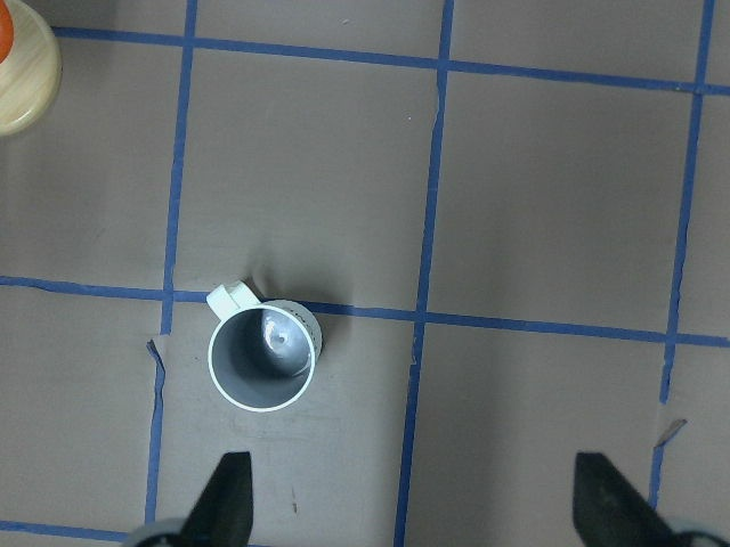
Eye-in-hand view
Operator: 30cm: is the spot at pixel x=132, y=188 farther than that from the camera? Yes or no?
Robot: Yes.
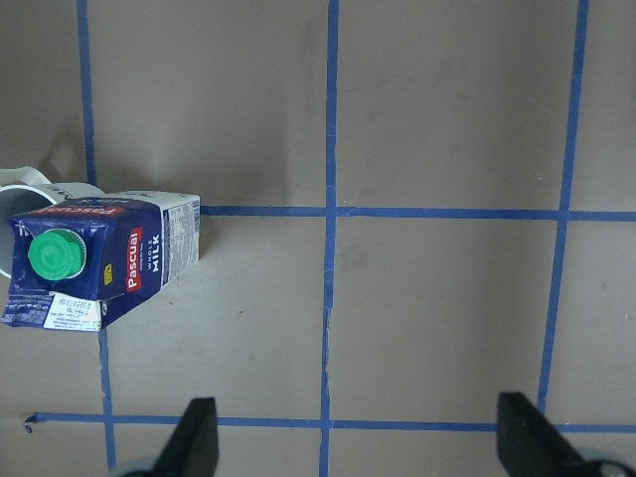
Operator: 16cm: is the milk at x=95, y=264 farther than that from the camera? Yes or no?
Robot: Yes.
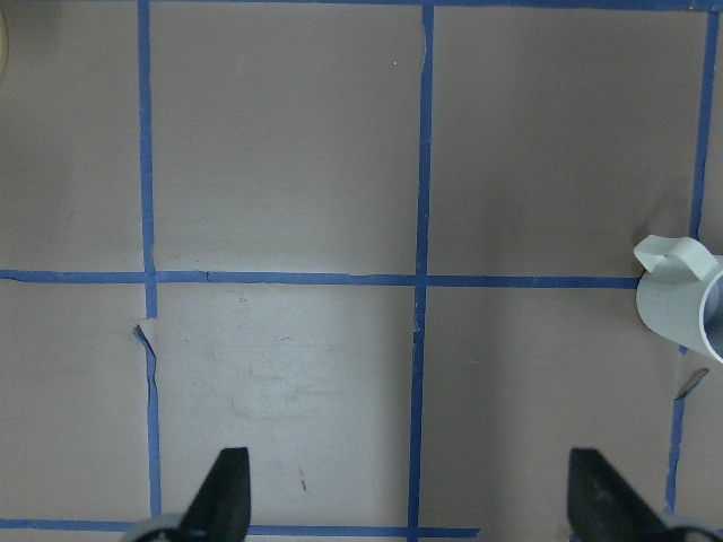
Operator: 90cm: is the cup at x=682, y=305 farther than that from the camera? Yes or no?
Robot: No.
